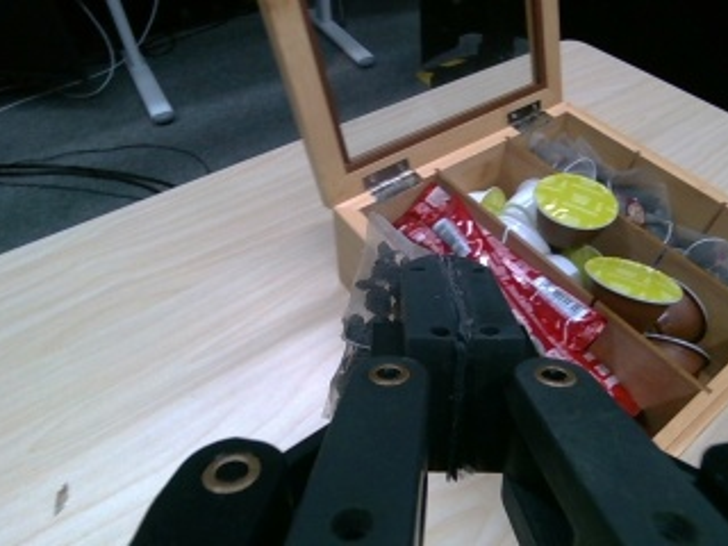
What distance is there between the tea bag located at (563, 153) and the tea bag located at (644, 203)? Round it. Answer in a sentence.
The distance of the tea bag located at (563, 153) from the tea bag located at (644, 203) is about 7 cm.

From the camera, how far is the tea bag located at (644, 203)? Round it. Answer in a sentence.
The tea bag located at (644, 203) lies at roughly 36 cm from the camera.

